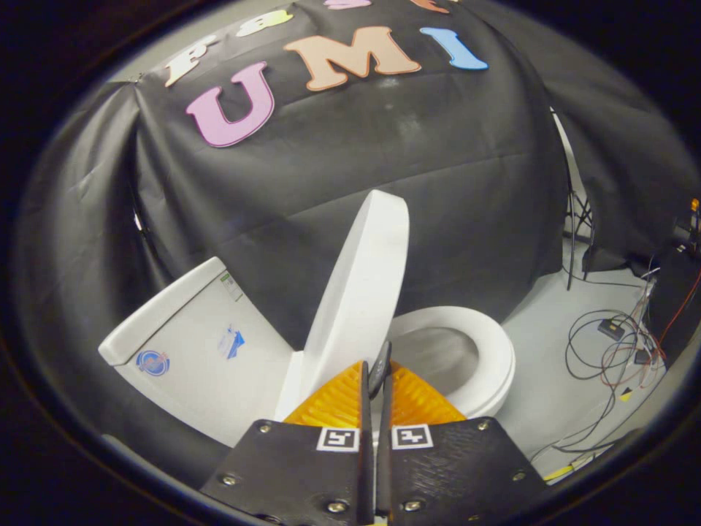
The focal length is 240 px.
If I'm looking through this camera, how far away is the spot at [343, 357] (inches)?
5.2 in
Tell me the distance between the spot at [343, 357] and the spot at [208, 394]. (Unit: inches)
12.0 in
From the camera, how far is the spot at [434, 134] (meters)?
0.559 m
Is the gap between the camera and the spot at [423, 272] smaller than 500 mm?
No
